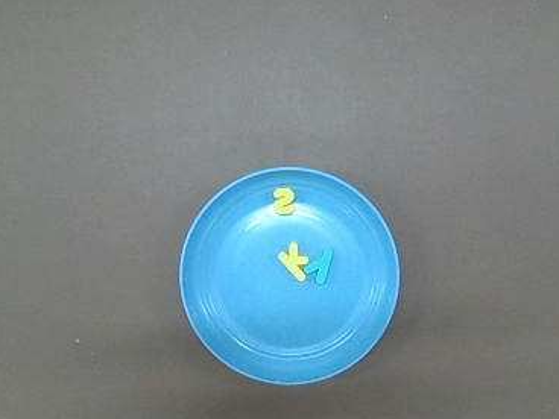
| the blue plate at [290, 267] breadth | 19.7 cm |
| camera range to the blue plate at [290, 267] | 54.4 cm |
